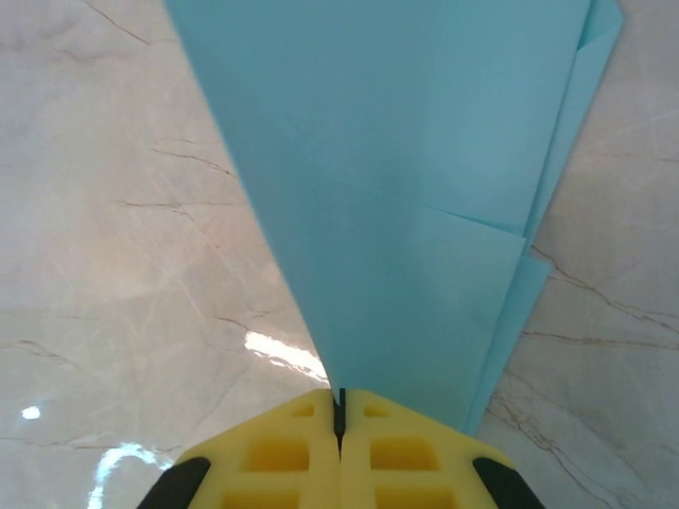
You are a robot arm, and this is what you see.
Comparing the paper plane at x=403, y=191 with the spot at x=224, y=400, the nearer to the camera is the paper plane at x=403, y=191.
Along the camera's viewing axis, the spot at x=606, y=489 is 8 cm out.
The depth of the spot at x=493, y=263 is 9 cm.
